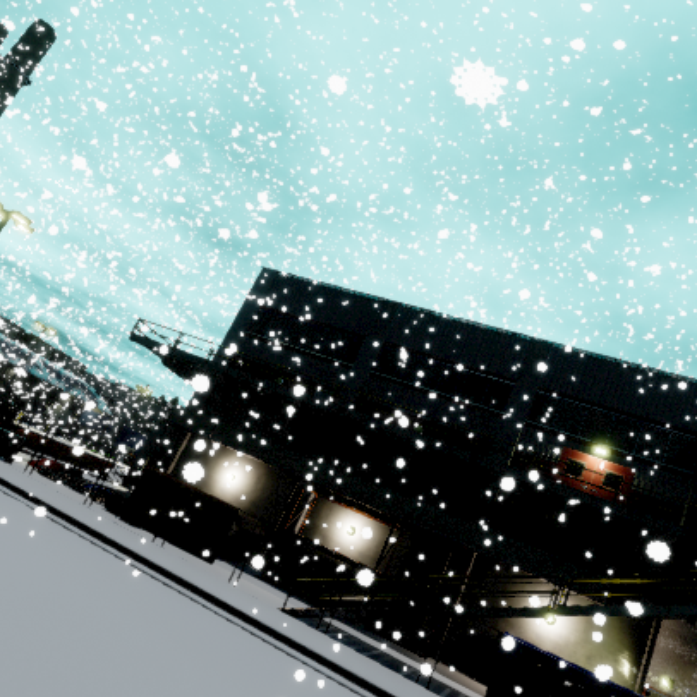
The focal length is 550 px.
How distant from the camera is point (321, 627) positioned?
17.0 m

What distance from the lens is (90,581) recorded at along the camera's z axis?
1099cm

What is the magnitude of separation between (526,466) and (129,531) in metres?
16.3

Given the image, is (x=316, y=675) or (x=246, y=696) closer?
(x=246, y=696)

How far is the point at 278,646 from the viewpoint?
40.1 ft

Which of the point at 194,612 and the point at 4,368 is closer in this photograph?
the point at 194,612

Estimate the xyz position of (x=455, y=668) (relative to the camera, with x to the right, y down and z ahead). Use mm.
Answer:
(4353, 12972, 20994)

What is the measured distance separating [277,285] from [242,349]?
4295 mm

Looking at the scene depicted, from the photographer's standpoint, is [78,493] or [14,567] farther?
[78,493]

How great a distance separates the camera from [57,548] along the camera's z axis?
12.5 metres

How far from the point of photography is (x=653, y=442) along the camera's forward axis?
23.0 m

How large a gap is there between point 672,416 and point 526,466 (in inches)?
257

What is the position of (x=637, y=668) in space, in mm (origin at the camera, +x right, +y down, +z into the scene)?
(10896, 12077, 19376)

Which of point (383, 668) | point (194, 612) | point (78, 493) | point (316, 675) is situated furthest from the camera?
point (78, 493)

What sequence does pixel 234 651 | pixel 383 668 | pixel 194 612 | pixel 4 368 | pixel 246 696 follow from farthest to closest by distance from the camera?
pixel 4 368 > pixel 383 668 > pixel 194 612 > pixel 234 651 > pixel 246 696

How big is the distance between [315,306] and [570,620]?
19.7m

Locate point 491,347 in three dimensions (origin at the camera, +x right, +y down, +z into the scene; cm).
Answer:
(710, 8, 2694)

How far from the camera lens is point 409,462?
78.6ft

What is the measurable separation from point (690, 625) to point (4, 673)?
60.9 ft

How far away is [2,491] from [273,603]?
8944 millimetres

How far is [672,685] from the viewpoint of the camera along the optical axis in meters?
15.9

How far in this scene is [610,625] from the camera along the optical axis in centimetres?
2024

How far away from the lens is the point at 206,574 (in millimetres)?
16334
